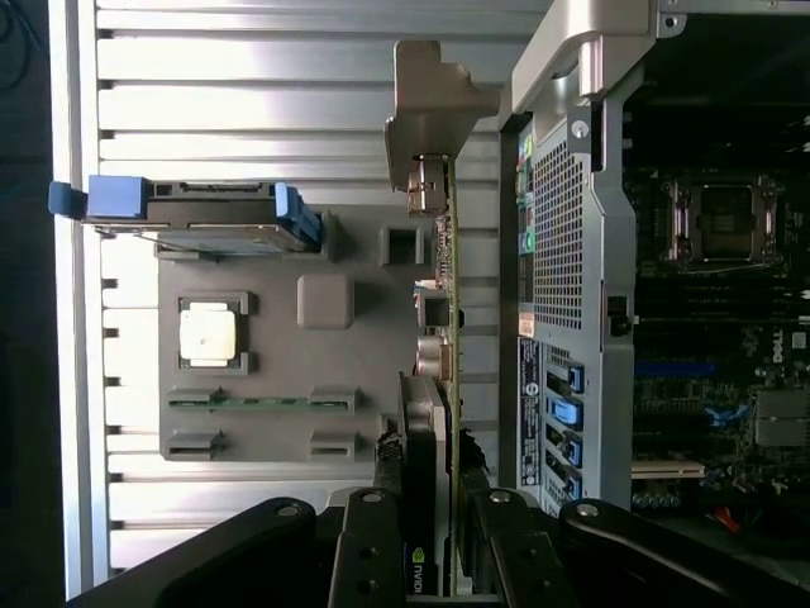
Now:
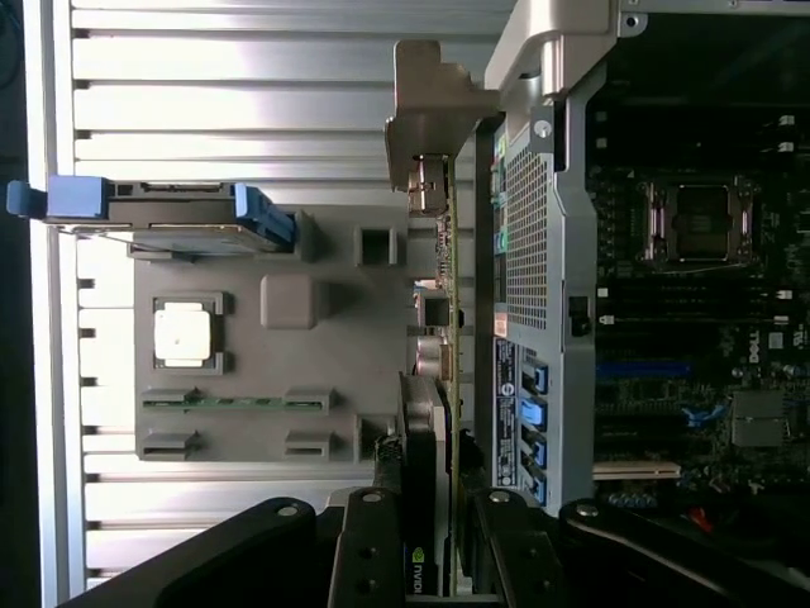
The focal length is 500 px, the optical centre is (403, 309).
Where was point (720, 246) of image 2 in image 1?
[744, 246]
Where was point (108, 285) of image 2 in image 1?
[132, 285]
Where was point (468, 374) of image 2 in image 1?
[491, 374]
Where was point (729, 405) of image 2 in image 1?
[753, 405]
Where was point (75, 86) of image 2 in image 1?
[99, 86]
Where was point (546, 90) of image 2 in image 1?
[583, 90]
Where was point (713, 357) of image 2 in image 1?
[736, 357]
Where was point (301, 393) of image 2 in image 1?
[327, 393]
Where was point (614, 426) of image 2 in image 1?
[638, 425]
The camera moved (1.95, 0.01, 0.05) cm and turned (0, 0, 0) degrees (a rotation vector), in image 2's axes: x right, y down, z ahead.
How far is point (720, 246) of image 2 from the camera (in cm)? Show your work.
Same point in image 1: (744, 246)
Lens distortion: small
Without the rotation = (744, 246) rotated by (0, 0, 0) degrees = (744, 246)
Parallax in x = 744 − 720 = 24 px
Pixels from centre = 744 − 403 = 341 px
Depth = (focal length × move right − pixels from centre × move ahead) / parallax = (500 × 1.95 − 341 × 0.05) / 24 = (975 − 17.05) / 24 = 957.95 / 24 = 39.9 cm
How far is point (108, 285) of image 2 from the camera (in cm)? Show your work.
Same point in image 1: (132, 285)
Lens distortion: small
Without the rotation = (132, 285) rotated by (0, 0, 0) degrees = (132, 285)
Parallax in x = 132 − 108 = 24 px
Pixels from centre = 132 − 403 = -271 px
Depth = (focal length × move right − pixels from centre × move ahead) / parallax = (500 × 1.95 − (-271) × 0.05) / 24 = (975 − (-13.55)) / 24 = 988.55 / 24 = 41.2 cm
